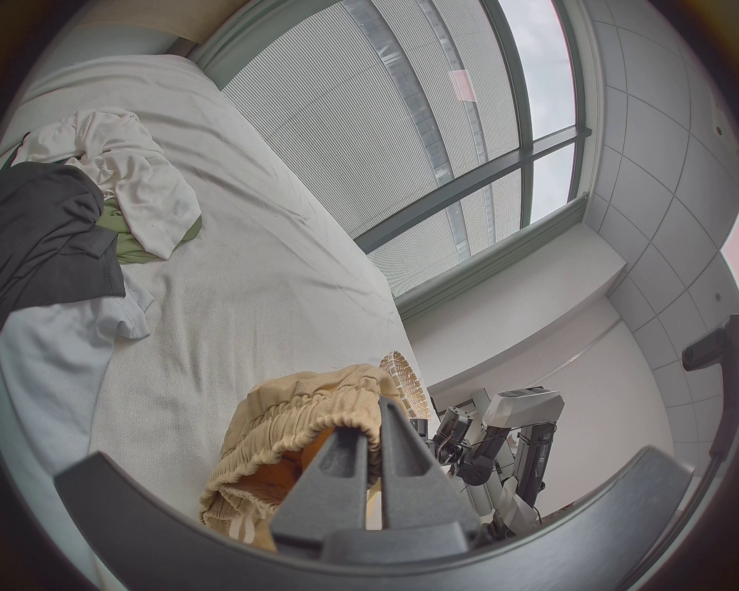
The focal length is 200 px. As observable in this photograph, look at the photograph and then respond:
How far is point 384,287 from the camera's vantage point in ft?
4.948

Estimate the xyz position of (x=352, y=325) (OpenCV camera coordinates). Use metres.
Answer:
(-0.054, 0.098, 0.657)

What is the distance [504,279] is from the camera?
1.915 m

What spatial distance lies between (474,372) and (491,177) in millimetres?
1863

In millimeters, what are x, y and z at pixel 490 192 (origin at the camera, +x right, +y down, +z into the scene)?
(985, -834, 1353)

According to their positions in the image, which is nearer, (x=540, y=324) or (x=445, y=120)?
(x=445, y=120)

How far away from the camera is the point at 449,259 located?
1814 mm

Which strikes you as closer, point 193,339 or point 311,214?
point 193,339

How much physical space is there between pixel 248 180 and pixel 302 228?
247 millimetres

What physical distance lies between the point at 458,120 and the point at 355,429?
1.603 meters

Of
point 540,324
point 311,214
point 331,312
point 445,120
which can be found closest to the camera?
point 331,312

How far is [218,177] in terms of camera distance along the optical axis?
35.5 cm

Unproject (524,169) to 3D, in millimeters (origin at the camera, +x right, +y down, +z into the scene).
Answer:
(1319, -1065, 1233)

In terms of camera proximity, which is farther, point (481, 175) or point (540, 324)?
point (540, 324)

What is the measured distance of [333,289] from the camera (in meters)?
0.665

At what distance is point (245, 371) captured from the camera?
0.838 feet

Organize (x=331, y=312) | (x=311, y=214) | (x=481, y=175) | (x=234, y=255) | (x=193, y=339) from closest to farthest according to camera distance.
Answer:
1. (x=193, y=339)
2. (x=234, y=255)
3. (x=331, y=312)
4. (x=311, y=214)
5. (x=481, y=175)

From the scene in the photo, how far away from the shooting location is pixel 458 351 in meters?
1.866

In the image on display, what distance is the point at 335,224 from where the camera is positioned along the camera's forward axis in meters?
1.153

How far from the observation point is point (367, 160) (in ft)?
3.561

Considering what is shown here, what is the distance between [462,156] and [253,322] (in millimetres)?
1617

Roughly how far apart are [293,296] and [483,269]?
1.977 meters

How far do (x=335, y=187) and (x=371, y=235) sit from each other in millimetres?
459
